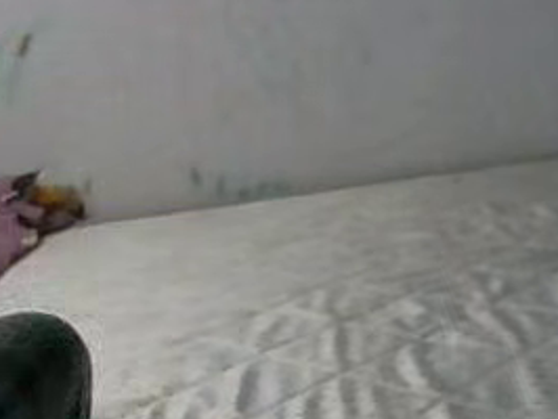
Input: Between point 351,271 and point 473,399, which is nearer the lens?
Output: point 473,399
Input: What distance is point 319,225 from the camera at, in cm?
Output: approximately 117.6 cm
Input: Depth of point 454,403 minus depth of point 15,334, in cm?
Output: approximately 47.9 cm
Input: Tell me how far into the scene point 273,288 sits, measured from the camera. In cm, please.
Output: approximately 91.2 cm
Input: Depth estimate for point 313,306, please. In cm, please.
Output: approximately 82.5 cm
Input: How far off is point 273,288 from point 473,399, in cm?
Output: approximately 36.8 cm
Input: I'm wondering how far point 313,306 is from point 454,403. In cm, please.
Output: approximately 27.1 cm
